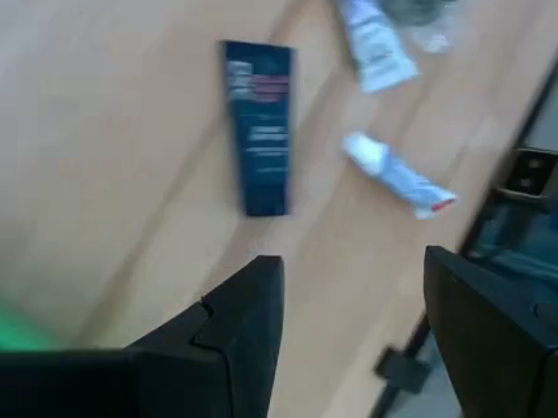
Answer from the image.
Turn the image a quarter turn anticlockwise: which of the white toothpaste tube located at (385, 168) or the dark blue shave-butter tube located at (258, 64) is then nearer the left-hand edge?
the dark blue shave-butter tube
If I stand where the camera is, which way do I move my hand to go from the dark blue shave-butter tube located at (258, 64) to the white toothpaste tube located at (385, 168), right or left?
right
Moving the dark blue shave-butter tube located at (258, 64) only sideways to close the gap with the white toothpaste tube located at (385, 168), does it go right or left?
right
